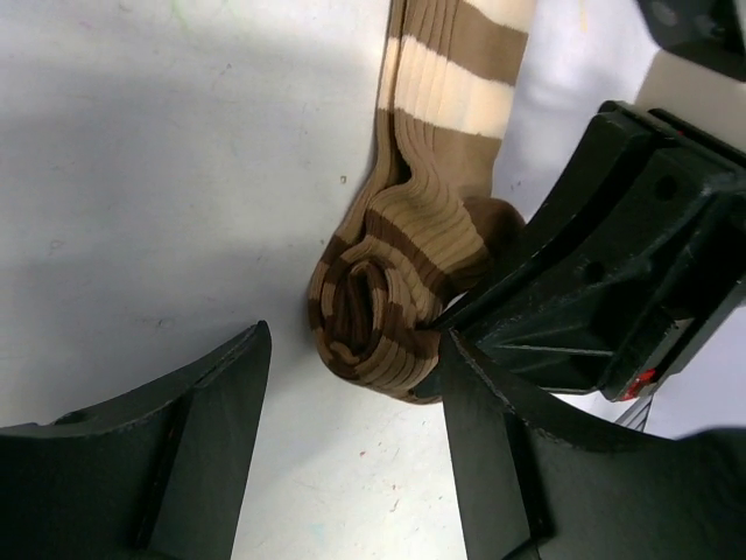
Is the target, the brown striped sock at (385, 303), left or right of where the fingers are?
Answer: Right
